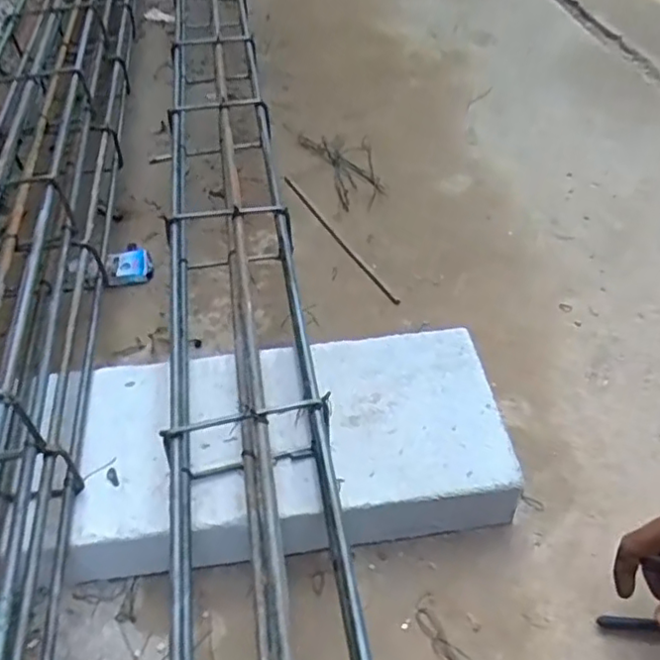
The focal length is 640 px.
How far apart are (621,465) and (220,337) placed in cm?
48.0

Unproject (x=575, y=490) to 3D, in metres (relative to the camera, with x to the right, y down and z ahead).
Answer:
(0.246, 0.160, 0.643)

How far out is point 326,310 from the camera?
2.676ft

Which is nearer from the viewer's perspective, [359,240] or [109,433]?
[109,433]

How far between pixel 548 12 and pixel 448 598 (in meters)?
1.344

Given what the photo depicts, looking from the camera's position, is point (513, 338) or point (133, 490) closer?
point (133, 490)

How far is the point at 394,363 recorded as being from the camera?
26.09 inches

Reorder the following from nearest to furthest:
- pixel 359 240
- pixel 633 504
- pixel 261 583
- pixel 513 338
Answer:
pixel 261 583
pixel 633 504
pixel 513 338
pixel 359 240

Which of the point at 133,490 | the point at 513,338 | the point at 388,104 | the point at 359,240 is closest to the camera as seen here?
the point at 133,490

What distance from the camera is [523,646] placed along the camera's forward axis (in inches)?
21.63

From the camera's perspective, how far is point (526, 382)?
2.416 ft

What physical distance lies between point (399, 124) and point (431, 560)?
0.743 metres

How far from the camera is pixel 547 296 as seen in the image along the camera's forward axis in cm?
83.7

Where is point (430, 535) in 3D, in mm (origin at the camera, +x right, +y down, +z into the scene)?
(96, 197, 616)

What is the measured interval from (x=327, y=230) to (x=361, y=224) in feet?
0.187

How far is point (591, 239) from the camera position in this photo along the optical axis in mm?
913

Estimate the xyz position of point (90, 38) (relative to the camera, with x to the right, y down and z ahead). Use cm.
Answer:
(-37.2, -45.4, 99.8)

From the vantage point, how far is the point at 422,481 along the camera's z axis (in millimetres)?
580

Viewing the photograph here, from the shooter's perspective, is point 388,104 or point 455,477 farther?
point 388,104

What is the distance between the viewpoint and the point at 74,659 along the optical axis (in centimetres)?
54.9

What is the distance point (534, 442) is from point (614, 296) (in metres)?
0.268

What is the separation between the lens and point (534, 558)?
1.974 ft

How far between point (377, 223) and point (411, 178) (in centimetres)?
11.0
